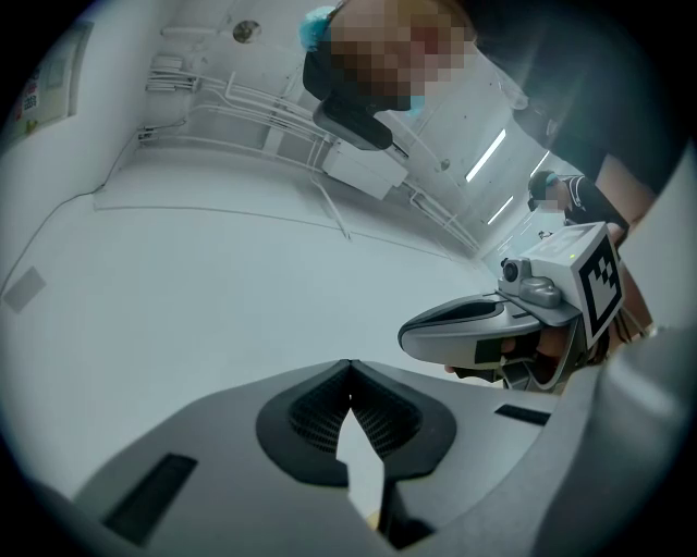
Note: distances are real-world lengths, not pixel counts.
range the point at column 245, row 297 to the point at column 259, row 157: 1.551 metres
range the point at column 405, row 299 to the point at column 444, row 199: 3.792 metres
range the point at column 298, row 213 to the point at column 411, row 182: 1.823 metres
